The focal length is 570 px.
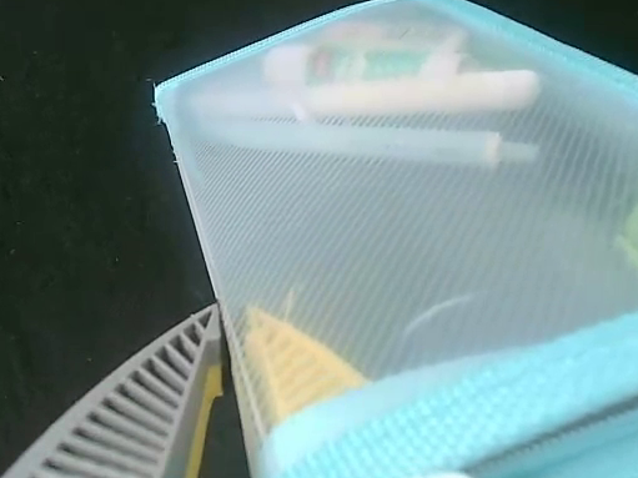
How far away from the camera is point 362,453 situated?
90 mm

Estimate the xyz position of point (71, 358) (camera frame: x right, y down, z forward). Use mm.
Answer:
(-105, 51, 237)

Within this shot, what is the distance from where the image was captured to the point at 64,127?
0.767 ft

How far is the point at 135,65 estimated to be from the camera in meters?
0.23

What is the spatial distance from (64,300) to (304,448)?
0.18m

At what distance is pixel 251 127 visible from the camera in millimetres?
214

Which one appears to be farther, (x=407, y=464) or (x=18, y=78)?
(x=18, y=78)

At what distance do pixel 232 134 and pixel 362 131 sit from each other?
1.91 inches

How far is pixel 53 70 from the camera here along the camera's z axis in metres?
0.23

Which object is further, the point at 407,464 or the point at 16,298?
the point at 16,298

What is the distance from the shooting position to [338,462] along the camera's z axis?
0.09 meters

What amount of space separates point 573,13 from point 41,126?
22.4 cm

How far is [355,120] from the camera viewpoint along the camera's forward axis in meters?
0.21

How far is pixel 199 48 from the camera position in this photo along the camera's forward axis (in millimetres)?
233

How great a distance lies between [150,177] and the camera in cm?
23.4

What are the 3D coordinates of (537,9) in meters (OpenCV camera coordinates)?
(0.089, -0.094, 0.239)

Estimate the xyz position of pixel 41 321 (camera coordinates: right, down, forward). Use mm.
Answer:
(-118, 35, 237)

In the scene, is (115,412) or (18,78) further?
(18,78)

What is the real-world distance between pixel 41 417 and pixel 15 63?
0.15 m

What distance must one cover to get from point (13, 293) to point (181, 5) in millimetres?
140

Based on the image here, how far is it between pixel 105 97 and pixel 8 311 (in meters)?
0.10
